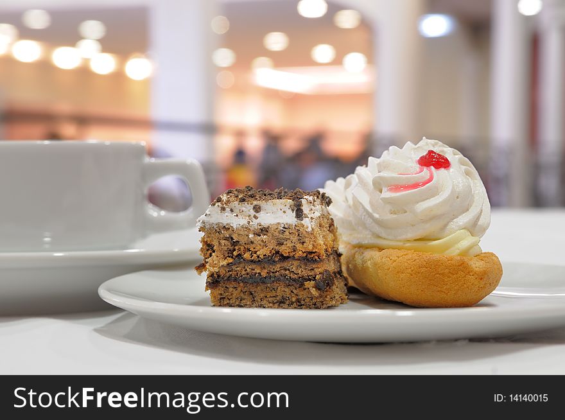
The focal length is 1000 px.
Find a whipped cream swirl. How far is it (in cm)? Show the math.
Location: (409, 198)
Edge pixels: (332, 203), (486, 191)
Apparent span = sqrt((486 - 332)^2 + (203 - 191)^2) = 154 px
Physical span ≈ 5.2 cm
Depth = focal length * physical span / apparent span = 1000 * 5.2 / 154 = 33.8 cm
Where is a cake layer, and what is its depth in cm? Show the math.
Location: (278, 293)
Edge pixels: (210, 293), (347, 293)
Apparent span = 347 - 210 = 137 px
Physical span ≈ 4.4 cm
Depth = focal length * physical span / apparent span = 1000 * 4.4 / 137 = 32.1 cm
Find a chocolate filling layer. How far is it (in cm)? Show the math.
Location: (284, 279)
Edge pixels: (206, 280), (341, 277)
Apparent span = sqrt((341 - 206)^2 + (280 - 277)^2) = 135 px
Physical span ≈ 4.3 cm
Depth = focal length * physical span / apparent span = 1000 * 4.3 / 135 = 31.9 cm
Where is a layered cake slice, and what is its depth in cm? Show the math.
Location: (271, 250)
Edge pixels: (200, 230), (340, 268)
Apparent span = sqrt((340 - 200)^2 + (268 - 230)^2) = 145 px
Physical span ≈ 4.6 cm
Depth = focal length * physical span / apparent span = 1000 * 4.6 / 145 = 31.7 cm
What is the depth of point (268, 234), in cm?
31.9
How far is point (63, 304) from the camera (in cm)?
32.6
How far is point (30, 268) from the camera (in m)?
0.312
